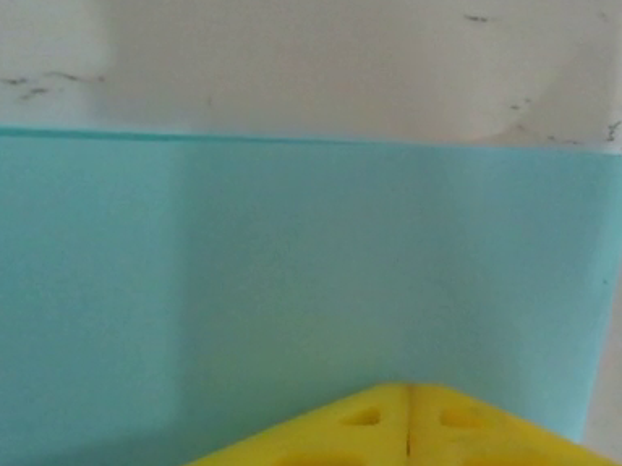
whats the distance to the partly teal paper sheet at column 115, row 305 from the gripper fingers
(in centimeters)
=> 4.7 cm
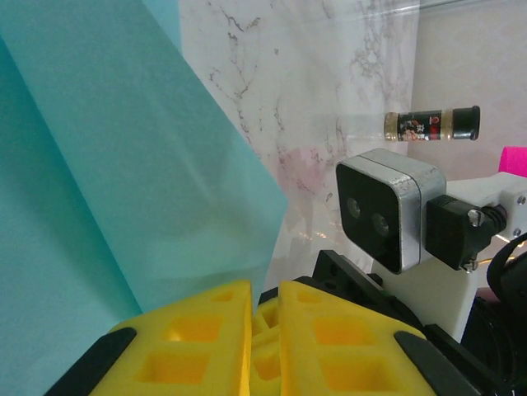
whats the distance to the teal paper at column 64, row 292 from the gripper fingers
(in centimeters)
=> 5.7 cm
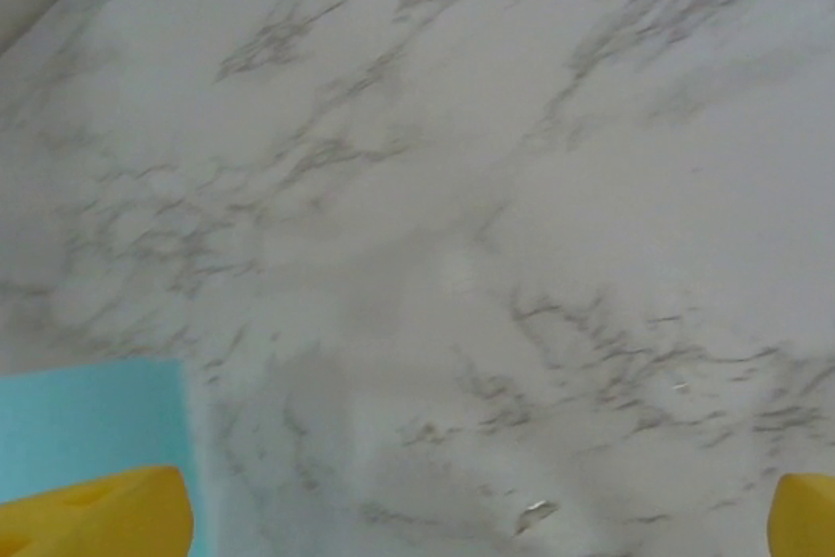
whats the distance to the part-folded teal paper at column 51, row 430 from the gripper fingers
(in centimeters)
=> 16.1 cm
